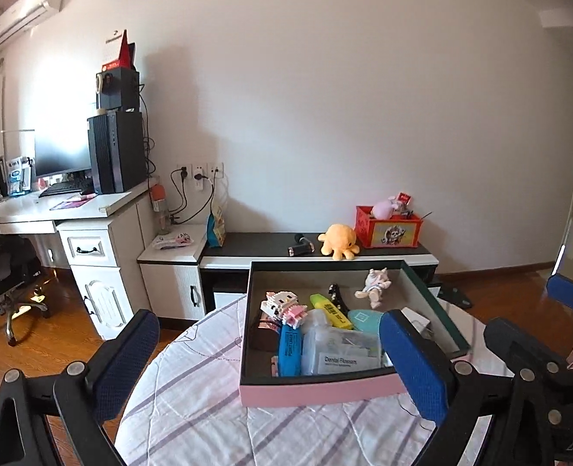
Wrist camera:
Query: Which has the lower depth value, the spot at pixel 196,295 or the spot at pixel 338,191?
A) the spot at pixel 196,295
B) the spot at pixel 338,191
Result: A
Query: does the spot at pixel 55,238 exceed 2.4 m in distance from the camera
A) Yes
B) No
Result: B
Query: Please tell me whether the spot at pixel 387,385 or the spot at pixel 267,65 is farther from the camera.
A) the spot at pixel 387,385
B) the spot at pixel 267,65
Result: B
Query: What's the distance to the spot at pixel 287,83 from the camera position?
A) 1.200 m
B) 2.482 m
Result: A
